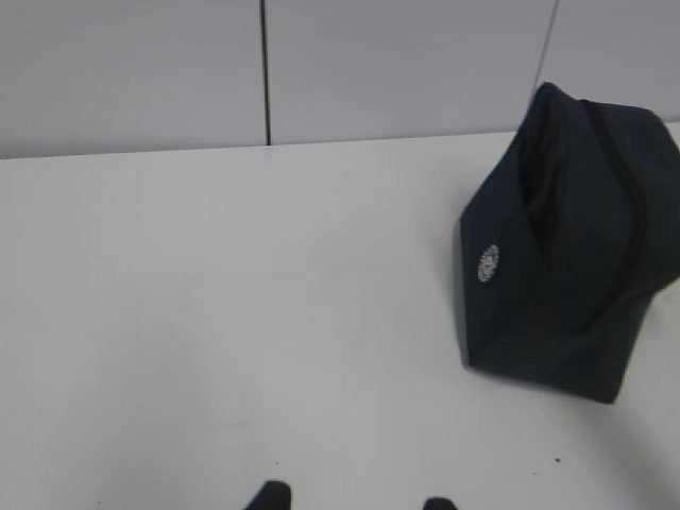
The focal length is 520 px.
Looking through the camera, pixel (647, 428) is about 15.6in away.
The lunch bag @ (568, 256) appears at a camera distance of 13.5in.
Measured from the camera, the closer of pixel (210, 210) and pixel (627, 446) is pixel (627, 446).
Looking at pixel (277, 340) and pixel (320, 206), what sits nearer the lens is pixel (277, 340).
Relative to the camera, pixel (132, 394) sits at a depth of 15.9in.
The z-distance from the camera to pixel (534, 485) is 14.4in.
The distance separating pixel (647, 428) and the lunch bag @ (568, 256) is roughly 6.4in.
